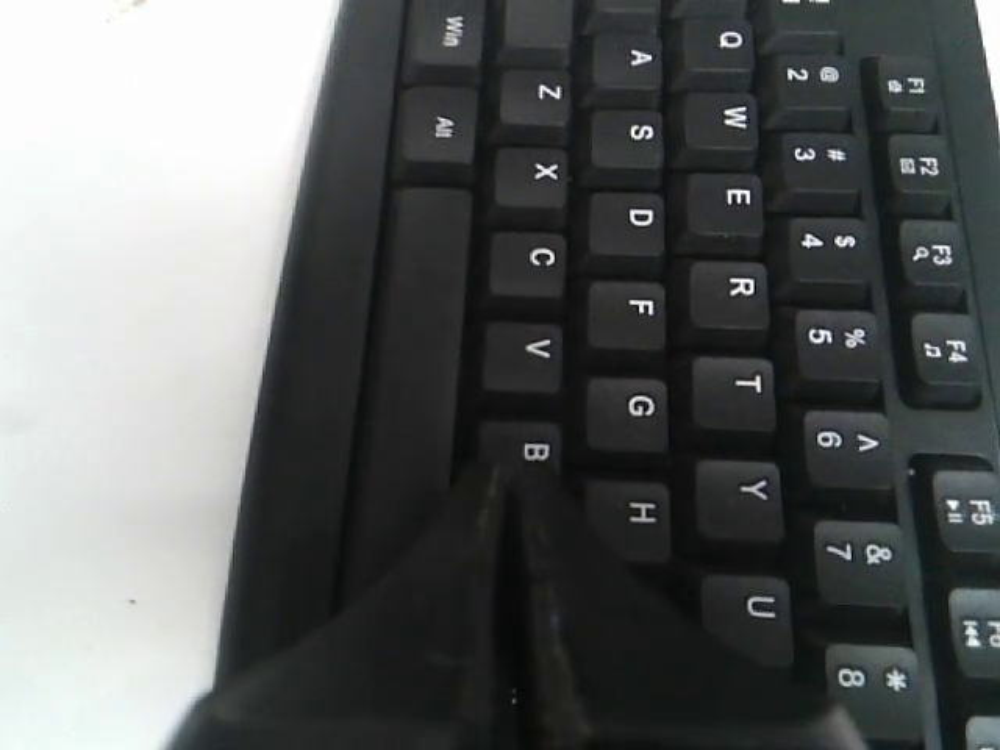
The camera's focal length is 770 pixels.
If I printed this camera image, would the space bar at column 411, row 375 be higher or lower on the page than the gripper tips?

higher

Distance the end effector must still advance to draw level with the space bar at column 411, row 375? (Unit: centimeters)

3.1

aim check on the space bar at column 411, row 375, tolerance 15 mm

nope

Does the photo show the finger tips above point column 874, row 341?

nope

